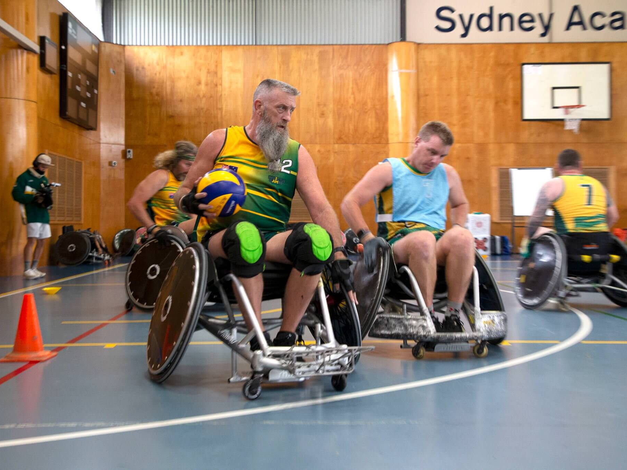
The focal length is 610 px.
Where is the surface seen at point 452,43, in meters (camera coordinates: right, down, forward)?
(3.22, -4.44, 13.98)

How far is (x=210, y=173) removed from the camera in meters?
2.61

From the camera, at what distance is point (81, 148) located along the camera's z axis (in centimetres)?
1241

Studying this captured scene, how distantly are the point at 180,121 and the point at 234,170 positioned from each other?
11723 millimetres

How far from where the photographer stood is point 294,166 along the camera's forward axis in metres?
2.94

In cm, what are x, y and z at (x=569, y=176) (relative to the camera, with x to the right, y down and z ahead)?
(225, -52, 528)

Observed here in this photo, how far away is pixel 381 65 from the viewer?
14026 mm

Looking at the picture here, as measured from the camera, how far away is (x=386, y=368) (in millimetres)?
3111

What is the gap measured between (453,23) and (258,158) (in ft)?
41.3

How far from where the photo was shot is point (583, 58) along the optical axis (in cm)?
1378

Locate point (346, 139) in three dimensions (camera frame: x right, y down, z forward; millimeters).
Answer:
(763, -2218, 14008)

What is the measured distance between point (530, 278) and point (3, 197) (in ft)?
24.2

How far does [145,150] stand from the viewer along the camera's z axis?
1407 centimetres

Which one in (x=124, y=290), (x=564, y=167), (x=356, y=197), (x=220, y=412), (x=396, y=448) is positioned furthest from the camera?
(x=124, y=290)

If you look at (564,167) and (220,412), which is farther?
(564,167)

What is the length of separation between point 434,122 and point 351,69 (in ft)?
35.1

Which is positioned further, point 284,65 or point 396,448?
point 284,65

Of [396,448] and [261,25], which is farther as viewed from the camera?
[261,25]

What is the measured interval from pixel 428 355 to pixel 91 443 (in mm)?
2041

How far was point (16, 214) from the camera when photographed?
9.01 metres

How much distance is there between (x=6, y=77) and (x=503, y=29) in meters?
10.6

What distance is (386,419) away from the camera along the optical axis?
7.32ft

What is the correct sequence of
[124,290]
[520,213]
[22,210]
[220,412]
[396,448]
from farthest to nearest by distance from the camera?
[520,213] → [22,210] → [124,290] → [220,412] → [396,448]
